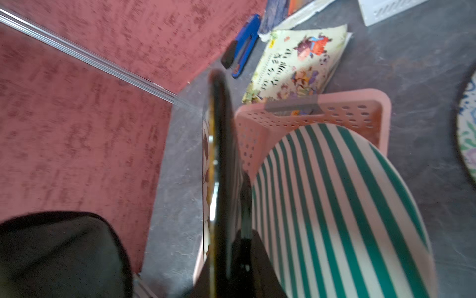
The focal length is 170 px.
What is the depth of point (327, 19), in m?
0.308
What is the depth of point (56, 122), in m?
0.563
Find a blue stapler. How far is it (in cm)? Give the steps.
Position in the image: (243, 42)
Endpoints: (234, 40), (251, 49)
Span in pixels = √((251 − 234)² + (49 − 40)²) = 19 px
Real span ≈ 5.3 cm
Depth = focal length × real span ÷ span in pixels = 170 × 5.3 ÷ 19 = 47.4 cm
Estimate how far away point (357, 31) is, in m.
0.264
